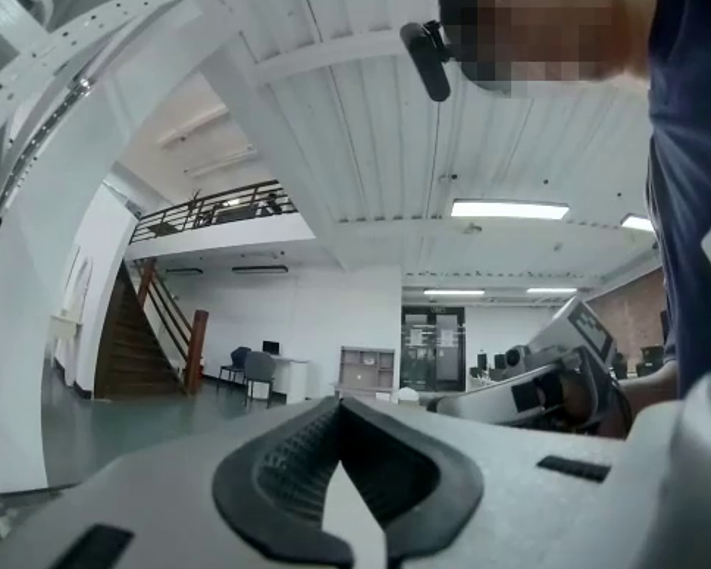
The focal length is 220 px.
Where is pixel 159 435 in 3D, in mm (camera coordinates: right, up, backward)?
(-1577, -1239, -1184)

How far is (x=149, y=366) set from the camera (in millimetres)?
2239

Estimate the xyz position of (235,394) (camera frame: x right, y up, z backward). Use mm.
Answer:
(-1915, -1790, -3051)

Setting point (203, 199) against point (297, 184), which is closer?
point (297, 184)

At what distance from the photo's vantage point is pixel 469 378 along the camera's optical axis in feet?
17.093

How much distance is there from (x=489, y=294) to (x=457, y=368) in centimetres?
212.9

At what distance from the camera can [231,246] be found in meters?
3.075

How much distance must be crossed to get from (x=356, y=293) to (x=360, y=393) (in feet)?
5.504

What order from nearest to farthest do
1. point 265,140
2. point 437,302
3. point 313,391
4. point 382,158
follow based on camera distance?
point 265,140, point 382,158, point 313,391, point 437,302

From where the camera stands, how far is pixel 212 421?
181.4cm

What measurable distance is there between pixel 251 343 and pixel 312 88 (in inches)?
158.01

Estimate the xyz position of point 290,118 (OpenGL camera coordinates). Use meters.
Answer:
(-0.495, 1.331, -1.489)

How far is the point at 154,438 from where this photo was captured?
3.672ft

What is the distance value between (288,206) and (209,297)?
9.221ft

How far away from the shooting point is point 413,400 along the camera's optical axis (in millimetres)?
3201

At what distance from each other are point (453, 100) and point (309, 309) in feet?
11.656

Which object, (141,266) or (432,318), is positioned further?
(432,318)

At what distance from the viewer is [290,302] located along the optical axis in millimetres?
4034

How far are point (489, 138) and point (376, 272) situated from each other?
2739mm

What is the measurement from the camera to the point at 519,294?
459.4cm

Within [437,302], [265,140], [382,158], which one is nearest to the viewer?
[265,140]

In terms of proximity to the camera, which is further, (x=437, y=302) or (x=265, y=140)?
(x=437, y=302)

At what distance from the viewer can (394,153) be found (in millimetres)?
1822
